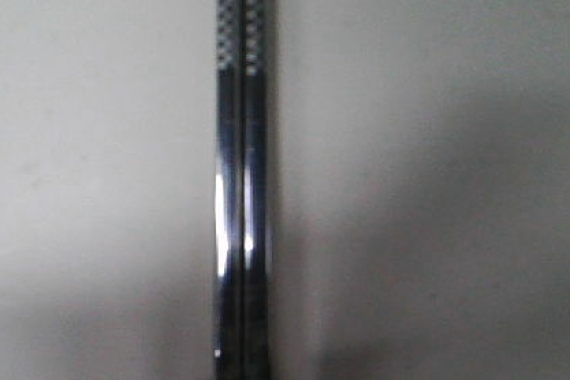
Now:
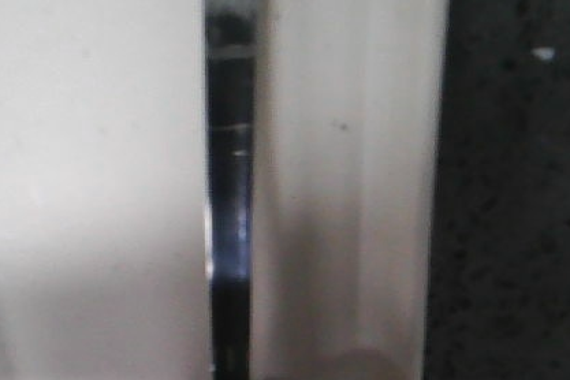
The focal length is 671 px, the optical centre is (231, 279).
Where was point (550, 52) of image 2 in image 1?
out of view
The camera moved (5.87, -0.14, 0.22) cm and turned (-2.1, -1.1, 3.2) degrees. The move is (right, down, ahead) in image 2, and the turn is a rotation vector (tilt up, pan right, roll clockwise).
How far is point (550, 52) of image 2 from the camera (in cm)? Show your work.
Same point in image 1: out of view, so can't triangulate
Depth by eye ≈ 10.5 cm
